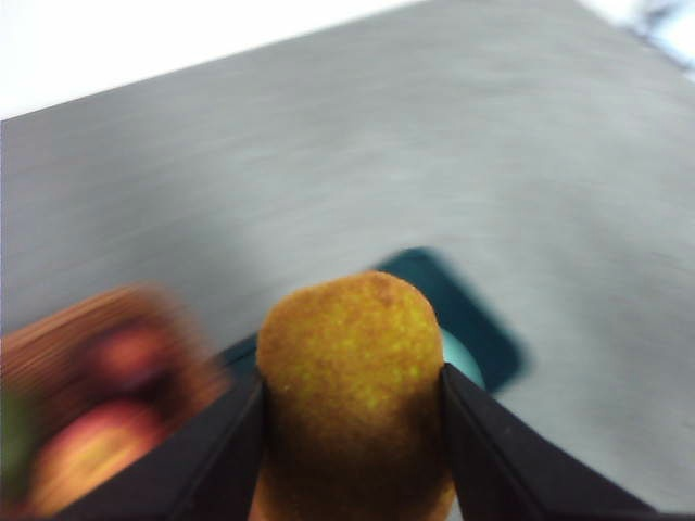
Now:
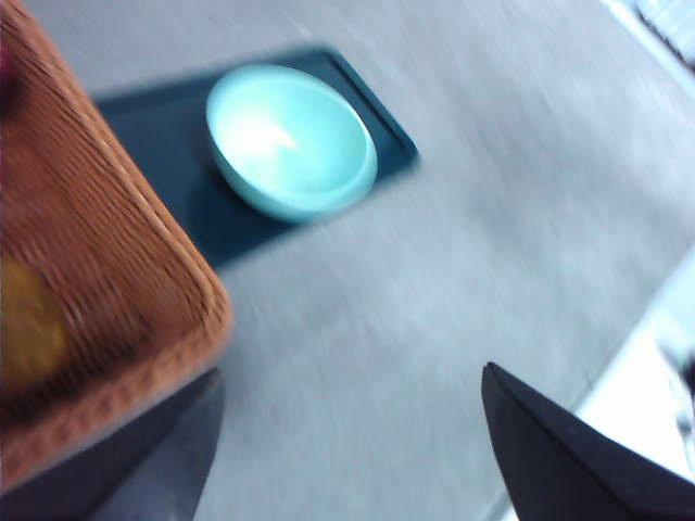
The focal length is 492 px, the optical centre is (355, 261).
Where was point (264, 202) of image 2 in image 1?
hidden
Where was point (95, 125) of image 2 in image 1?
hidden
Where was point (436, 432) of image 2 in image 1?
out of view
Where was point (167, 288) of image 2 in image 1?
out of view
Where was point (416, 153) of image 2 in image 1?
[518, 354]
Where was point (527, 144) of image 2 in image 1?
[646, 315]
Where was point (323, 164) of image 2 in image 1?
hidden
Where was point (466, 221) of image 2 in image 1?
[579, 429]
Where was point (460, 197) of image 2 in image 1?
[571, 397]
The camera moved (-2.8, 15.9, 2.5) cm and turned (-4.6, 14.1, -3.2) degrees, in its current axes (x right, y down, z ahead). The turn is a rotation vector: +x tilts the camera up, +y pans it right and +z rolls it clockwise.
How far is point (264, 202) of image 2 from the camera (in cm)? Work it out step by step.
Match in image 1: hidden, so can't triangulate
Depth by eye ≈ 34.6 cm
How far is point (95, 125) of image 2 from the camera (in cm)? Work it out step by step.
Match in image 1: hidden, so can't triangulate
Depth by eye ≈ 29.2 cm
